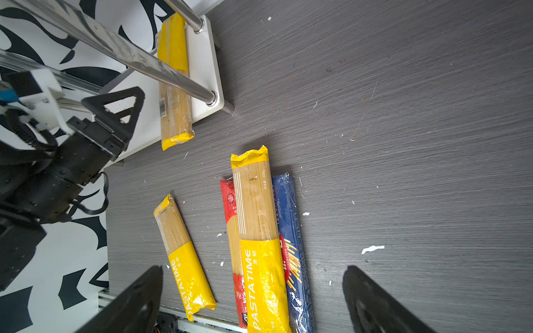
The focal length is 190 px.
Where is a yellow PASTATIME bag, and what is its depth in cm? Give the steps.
Pixel: (191, 281)
Opposite edges: (169, 261), (195, 252)
Apparent span = √((195 − 169)² + (261 − 252)²) = 28 px
Actual span ≈ 7.1 cm
Distance = focal length × actual span / apparent span = 190 × 7.1 / 28 = 48.2 cm
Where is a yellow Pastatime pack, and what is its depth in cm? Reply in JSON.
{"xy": [265, 289], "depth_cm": 32.2}
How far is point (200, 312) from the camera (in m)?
0.47
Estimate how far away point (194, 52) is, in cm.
41.6
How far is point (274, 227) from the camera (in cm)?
33.2
